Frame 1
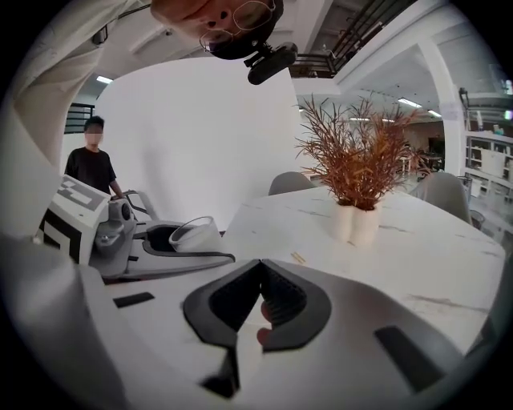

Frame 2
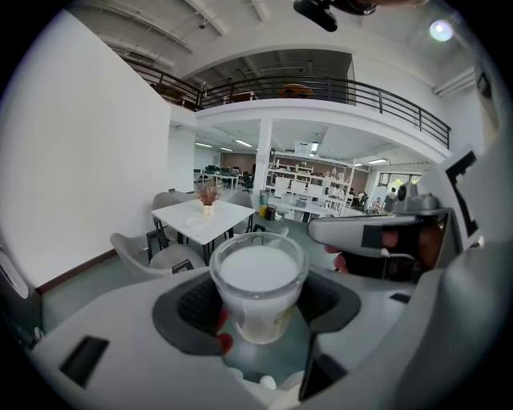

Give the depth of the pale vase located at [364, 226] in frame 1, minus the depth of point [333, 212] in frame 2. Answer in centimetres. -246.6 centimetres
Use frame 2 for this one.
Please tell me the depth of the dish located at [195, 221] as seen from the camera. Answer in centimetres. roughly 80.8 centimetres
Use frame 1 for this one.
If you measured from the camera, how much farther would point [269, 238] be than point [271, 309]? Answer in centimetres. roughly 21.3 centimetres
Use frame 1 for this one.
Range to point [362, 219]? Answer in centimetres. roughly 17.3 centimetres
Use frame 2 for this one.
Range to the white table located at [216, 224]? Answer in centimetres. roughly 81.8 centimetres
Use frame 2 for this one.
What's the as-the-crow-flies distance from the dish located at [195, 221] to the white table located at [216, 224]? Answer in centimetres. roughly 16.3 centimetres
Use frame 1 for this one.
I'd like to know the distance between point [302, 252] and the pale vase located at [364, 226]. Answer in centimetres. roughly 12.7 centimetres
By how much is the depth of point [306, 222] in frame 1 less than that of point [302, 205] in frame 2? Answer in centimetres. 249.3 centimetres
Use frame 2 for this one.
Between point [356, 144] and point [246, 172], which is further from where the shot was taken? point [246, 172]
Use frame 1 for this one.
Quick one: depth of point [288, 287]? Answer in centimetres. roughly 7.0 centimetres
